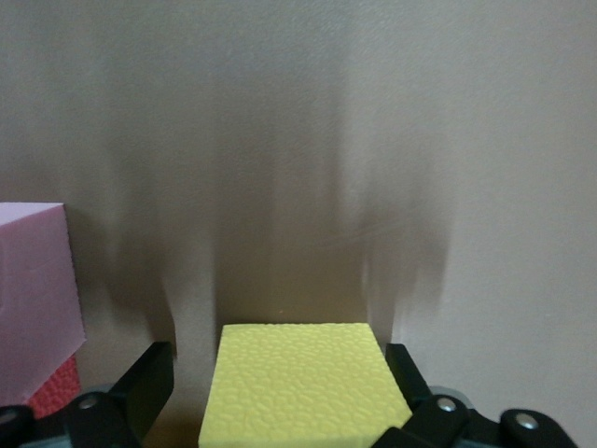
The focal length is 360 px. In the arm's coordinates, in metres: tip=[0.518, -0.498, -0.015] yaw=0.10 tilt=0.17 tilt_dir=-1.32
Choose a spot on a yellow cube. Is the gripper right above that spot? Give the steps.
Yellow cube: at (303, 383)
Spot straight below the gripper: (278, 364)
Offset right in the picture ≈ 0.010 m
Offset up in the picture ≈ 0.023 m (measured in the arm's xy plane; from this camera angle, the point appears below the landing spot)
Picture right, in the arm's axes = (cos(yaw), sin(yaw)) = (cos(0.10), sin(0.10)) = (0.995, 0.100)
Picture up, in the arm's axes = (-sin(yaw), cos(yaw)) = (-0.100, 0.995)
Move = offset right · picture right + offset up · picture up = 0.010 · (0.995, 0.100) + 0.023 · (-0.100, 0.995) = (0.008, 0.024) m
Goal = tip + move = (0.518, -0.498) + (0.008, 0.024) = (0.526, -0.474) m
Length of the move = √(0.008² + 0.024²) = 0.025 m
Lined up (within 0.02 m)? 0.025 ≥ 0.02, so no
